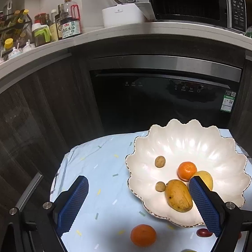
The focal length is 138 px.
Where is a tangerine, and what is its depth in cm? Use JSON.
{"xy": [187, 171], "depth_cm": 28.6}
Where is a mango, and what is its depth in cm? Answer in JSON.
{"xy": [178, 195], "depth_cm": 24.5}
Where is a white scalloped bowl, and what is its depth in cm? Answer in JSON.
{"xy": [212, 144], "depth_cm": 34.1}
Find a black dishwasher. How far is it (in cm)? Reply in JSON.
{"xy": [162, 99], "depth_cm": 50.6}
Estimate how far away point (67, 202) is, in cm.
7.3
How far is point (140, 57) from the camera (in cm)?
41.4
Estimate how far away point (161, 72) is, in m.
0.436
